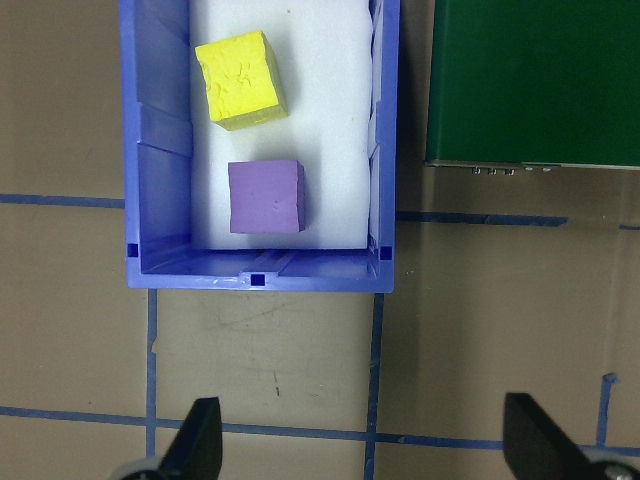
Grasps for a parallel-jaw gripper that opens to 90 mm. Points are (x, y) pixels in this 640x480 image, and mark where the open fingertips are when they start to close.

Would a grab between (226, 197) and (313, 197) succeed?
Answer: Yes

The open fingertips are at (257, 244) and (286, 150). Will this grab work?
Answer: No

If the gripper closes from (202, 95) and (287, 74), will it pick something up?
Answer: Yes

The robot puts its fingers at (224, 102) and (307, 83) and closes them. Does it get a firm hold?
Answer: No

